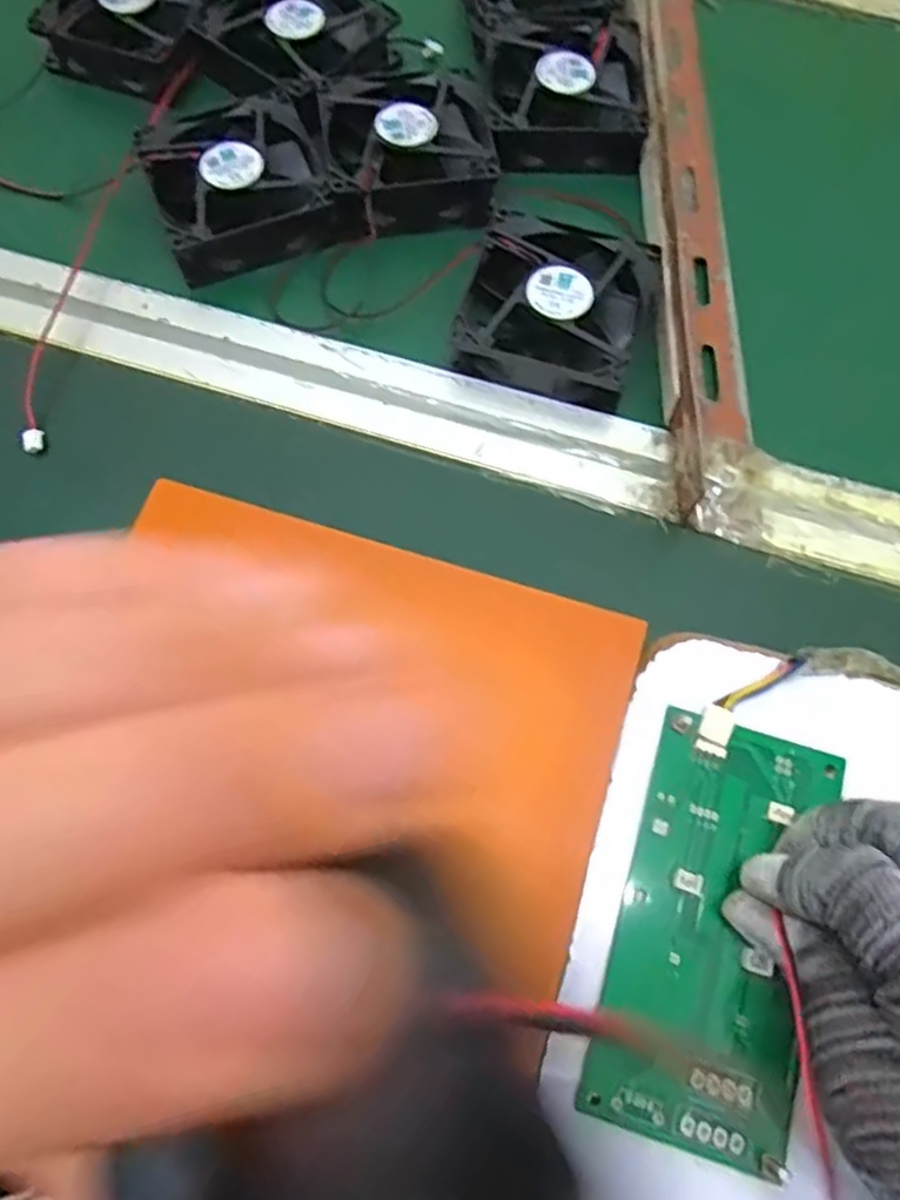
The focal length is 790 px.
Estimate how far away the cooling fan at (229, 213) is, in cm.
38.5
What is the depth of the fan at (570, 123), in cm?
40.5
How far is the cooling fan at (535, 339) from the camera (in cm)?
36.1
